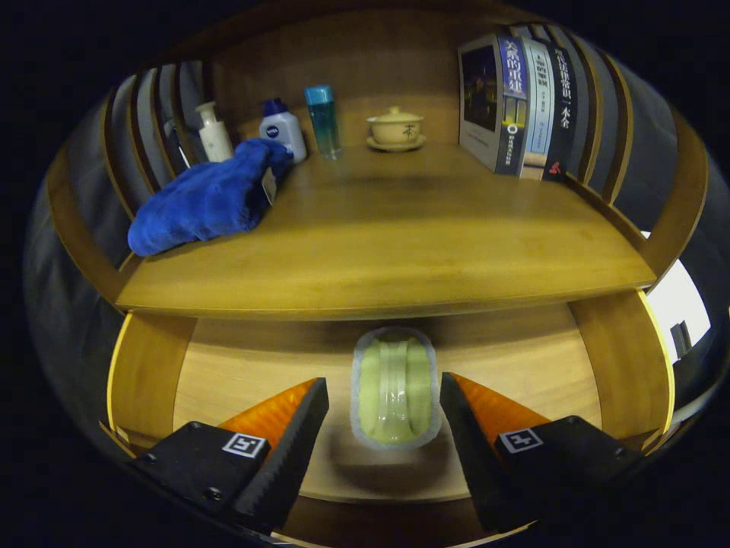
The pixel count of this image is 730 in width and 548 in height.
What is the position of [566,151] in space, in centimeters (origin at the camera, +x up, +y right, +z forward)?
(17.7, 23.8, 18.8)

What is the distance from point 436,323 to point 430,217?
4.84 inches

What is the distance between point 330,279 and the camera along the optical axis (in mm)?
151

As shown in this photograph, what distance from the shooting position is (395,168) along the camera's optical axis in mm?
277

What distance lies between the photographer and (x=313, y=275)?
0.510 ft

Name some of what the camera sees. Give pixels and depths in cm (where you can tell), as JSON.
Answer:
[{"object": "wooden drawer", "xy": [149, 373]}, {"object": "blue cap", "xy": [275, 106]}, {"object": "white pump bottle", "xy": [214, 132], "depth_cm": 26.9}, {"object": "clear wrapper", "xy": [395, 387]}, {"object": "teal bottle", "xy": [322, 120], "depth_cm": 28.3}, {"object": "blue towel", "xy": [211, 199], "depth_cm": 16.9}]

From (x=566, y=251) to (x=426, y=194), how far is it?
13.6cm

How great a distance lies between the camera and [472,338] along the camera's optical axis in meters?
0.223

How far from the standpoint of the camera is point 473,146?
297mm

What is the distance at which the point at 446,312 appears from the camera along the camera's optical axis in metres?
0.132

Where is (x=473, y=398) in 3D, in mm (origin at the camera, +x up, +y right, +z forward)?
(-72, 54, 102)

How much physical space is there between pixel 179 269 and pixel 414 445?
10.54 inches

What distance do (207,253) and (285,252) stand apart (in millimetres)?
88

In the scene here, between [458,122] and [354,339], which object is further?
[458,122]

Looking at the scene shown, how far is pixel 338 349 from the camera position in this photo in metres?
0.237

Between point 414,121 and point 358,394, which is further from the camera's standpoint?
point 414,121

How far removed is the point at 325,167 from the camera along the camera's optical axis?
31.0 centimetres
